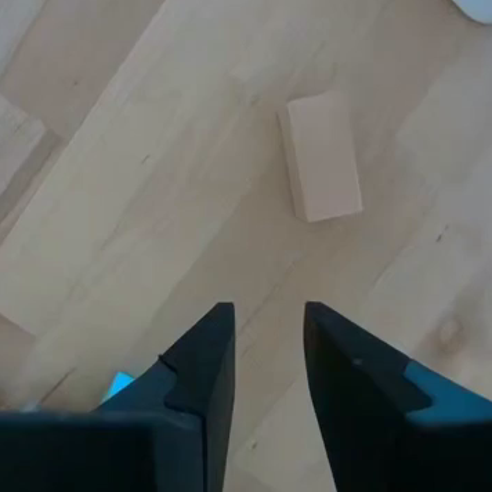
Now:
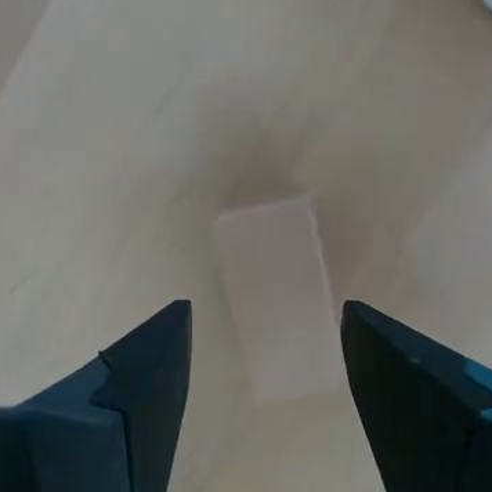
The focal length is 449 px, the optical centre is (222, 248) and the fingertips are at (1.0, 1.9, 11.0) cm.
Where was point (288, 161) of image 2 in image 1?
[324, 79]
